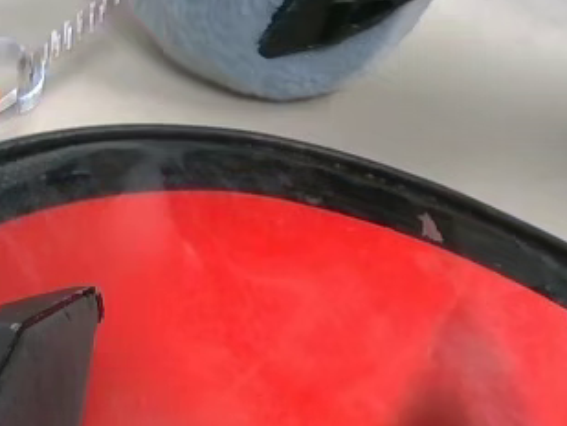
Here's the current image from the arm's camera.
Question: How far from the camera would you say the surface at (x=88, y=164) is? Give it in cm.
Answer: It's about 14.6 cm away.

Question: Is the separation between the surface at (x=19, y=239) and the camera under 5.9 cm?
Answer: No

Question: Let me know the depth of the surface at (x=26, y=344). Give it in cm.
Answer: Maybe 7.6 cm.

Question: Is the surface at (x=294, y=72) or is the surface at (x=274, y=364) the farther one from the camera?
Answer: It's the surface at (x=294, y=72).

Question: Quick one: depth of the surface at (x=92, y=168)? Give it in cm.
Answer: I'd say 14.6 cm.

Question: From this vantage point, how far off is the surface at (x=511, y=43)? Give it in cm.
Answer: It's roughly 25.7 cm from the lens.

